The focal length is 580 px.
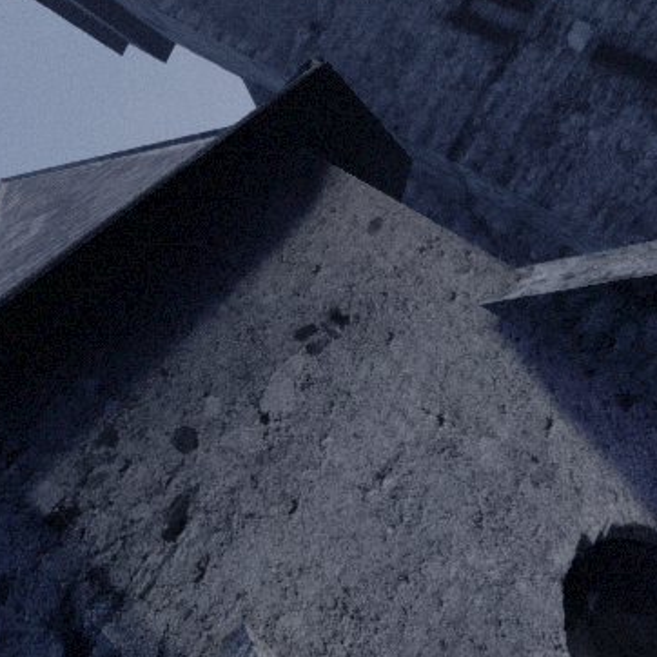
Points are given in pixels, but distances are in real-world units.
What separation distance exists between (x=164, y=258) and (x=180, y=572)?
6.66 feet

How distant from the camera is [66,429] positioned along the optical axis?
3.49 meters

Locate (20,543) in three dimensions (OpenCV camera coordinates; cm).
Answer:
(-164, 110, 320)

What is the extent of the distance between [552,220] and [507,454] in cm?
415

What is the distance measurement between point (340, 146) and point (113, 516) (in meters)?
4.05

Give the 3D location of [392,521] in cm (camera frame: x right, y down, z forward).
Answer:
(34, 102, 341)

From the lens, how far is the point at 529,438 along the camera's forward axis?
3711 mm

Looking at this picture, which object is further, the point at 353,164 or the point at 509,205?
the point at 509,205

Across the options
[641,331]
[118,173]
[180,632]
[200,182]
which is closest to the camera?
[180,632]

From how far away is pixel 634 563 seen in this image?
141 inches

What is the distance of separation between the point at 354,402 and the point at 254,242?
1.41 meters

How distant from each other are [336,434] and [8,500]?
1.86 metres

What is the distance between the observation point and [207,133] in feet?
17.1

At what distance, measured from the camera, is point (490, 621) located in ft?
10.6

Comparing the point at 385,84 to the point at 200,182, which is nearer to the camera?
the point at 200,182

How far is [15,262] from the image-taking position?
183 inches

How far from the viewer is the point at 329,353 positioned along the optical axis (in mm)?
3877

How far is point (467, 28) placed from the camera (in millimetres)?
6433

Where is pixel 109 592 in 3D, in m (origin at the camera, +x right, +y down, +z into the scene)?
(-1.12, 1.30, 3.13)

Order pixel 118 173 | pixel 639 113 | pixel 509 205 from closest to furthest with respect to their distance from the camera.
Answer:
pixel 118 173 < pixel 639 113 < pixel 509 205

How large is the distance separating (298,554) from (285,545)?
0.08 metres

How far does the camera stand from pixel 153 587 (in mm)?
3157

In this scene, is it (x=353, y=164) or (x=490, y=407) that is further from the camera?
(x=353, y=164)
